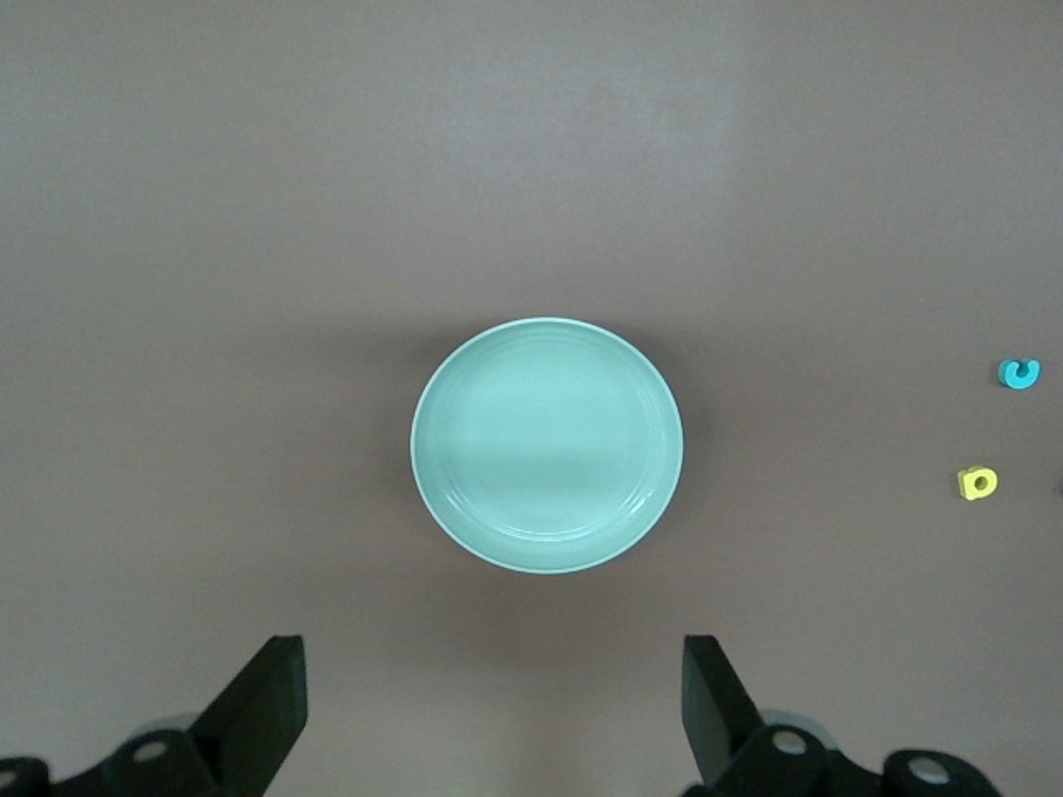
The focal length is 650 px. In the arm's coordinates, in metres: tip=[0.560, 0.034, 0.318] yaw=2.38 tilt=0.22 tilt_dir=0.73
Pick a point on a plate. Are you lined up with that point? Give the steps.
Plate: at (548, 432)
Where the gripper would land: (529, 356)
Error right in the image ≈ 0.013 m
Error up in the image ≈ -0.059 m
Image right, in the arm's axes = (cos(yaw), sin(yaw)) = (cos(2.38), sin(2.38)) = (-0.724, 0.690)
Image up, in the arm's axes = (-sin(yaw), cos(yaw)) = (-0.690, -0.724)
Move = error right · image right + error up · image up = 0.013 · (-0.724, 0.690) + (-0.059) · (-0.690, -0.724) = (0.031, 0.052) m
Goal = tip + move = (0.560, 0.034) + (0.031, 0.052) = (0.591, 0.086) m
Length of the move = √(0.031² + 0.052²) = 0.061 m
Lined up (within 0.02 m)? 0.061 ≥ 0.02, so no
